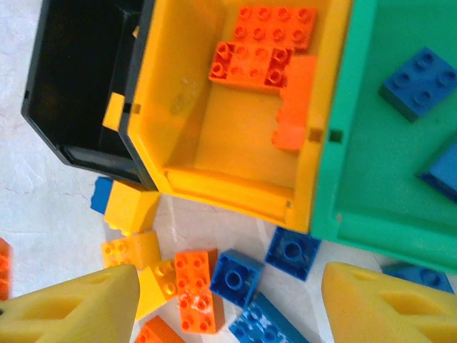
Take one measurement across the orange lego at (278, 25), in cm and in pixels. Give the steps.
Actual size ≈ 6.3 cm
Opposite edges: (237, 18), (313, 31)
Size in pixels = sqrt((313 - 237)^2 + (31 - 18)^2) = 77 px
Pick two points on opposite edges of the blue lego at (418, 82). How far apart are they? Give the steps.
Actual size ≈ 3.1 cm
Opposite edges: (403, 65), (437, 103)
Size in pixels = sqrt((437 - 403)^2 + (103 - 65)^2) = 51 px
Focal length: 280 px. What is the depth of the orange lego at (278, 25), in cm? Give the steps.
Distance = focal length * actual size / size in pixels = 280 * 6.3 / 77 = 22.9 cm
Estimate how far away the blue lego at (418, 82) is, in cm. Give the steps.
Distance = focal length * actual size / size in pixels = 280 * 3.1 / 51 = 17.0 cm
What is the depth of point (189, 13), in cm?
20.0
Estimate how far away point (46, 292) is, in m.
0.070
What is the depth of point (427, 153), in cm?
18.2
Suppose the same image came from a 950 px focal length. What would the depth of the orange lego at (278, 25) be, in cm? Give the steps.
Distance = focal length * actual size / size in pixels = 950 * 6.3 / 77 = 77.7 cm
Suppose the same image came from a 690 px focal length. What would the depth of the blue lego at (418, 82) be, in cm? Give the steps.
Distance = focal length * actual size / size in pixels = 690 * 3.1 / 51 = 41.9 cm
